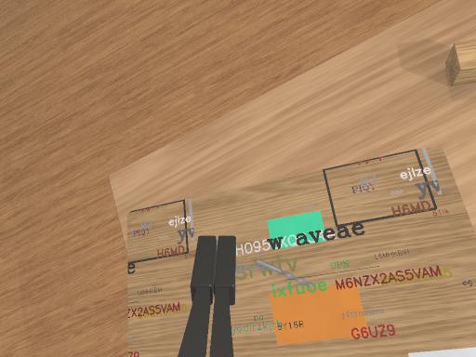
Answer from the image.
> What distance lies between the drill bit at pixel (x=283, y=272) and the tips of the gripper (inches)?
roughly 10.5 inches
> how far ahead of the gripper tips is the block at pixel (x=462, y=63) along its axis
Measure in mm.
281 millimetres in the pointing direction.
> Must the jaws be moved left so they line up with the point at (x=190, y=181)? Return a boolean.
True
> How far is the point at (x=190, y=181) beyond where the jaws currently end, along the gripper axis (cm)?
28.9 centimetres from the fingertips.
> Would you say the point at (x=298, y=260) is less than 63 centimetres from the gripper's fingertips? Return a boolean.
True
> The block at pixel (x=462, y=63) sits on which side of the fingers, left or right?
Right!
